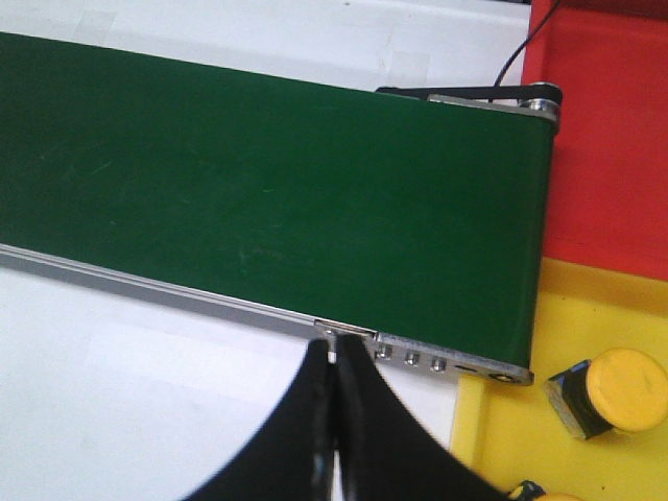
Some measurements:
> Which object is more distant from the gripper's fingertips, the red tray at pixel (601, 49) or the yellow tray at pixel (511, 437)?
The red tray
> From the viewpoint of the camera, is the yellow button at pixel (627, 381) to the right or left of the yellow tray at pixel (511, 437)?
Right
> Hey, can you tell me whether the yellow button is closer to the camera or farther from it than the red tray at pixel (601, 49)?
Closer
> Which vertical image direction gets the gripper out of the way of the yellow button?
Up
